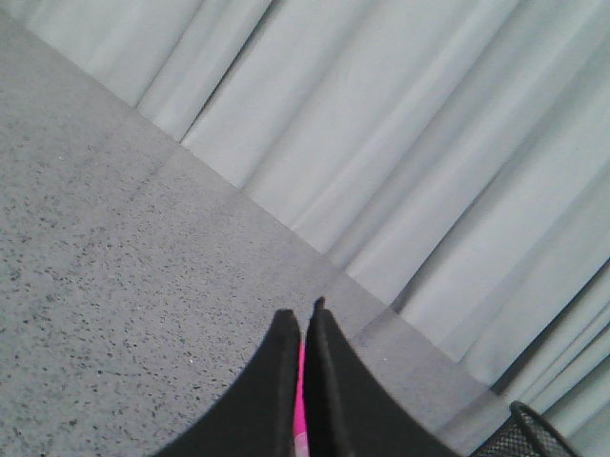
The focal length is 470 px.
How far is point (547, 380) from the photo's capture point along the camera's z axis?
2.597 feet

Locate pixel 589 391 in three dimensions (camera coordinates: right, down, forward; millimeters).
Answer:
(485, 312, 811)

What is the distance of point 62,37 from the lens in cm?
60.8

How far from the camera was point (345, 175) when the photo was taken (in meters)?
0.659

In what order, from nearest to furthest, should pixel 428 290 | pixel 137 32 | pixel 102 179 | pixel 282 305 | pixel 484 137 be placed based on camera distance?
1. pixel 102 179
2. pixel 282 305
3. pixel 137 32
4. pixel 484 137
5. pixel 428 290

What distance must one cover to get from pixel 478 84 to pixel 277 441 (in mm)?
683

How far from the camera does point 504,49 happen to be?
2.144 feet

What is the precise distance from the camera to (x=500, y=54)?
65.5 cm

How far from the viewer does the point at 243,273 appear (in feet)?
1.440

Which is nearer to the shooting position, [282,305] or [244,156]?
[282,305]

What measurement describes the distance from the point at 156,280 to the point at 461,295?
0.535 metres

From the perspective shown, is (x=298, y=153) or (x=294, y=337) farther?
(x=298, y=153)

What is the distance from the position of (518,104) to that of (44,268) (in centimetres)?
59.7

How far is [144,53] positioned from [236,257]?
12.61 inches

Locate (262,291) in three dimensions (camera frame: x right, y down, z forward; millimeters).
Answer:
(-40, 76, 435)

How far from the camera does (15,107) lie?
15.42 inches

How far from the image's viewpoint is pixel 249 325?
1.200 feet
